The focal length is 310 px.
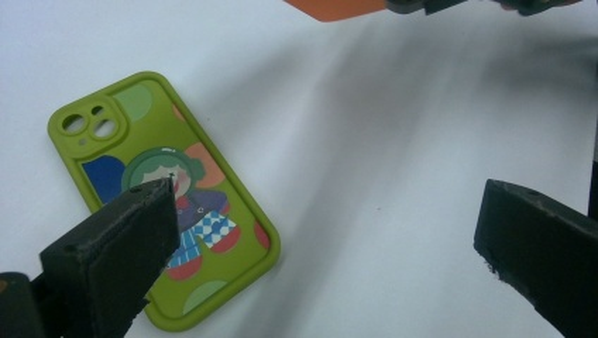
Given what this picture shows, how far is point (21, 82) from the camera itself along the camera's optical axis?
0.664 ft

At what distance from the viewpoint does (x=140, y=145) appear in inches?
7.18

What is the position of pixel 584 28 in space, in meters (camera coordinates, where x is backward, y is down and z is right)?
(-0.290, -0.134, 0.271)

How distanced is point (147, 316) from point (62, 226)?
0.074 metres

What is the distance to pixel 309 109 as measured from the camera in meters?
0.219

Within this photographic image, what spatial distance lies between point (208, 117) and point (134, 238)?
5.93 inches

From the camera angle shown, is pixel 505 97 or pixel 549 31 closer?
pixel 505 97

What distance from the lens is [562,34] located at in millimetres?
284

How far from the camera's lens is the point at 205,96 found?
214 millimetres

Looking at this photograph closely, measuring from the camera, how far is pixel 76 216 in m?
0.172

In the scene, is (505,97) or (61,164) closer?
(61,164)

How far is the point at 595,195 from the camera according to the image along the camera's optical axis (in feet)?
0.735

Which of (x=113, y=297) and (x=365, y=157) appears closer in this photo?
(x=113, y=297)

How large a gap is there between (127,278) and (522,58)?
0.329 meters

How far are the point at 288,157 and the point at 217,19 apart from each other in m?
0.133

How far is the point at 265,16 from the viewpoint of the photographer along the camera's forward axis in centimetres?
25.0

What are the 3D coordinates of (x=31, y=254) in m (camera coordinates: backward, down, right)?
(-0.163, 0.046, -0.143)
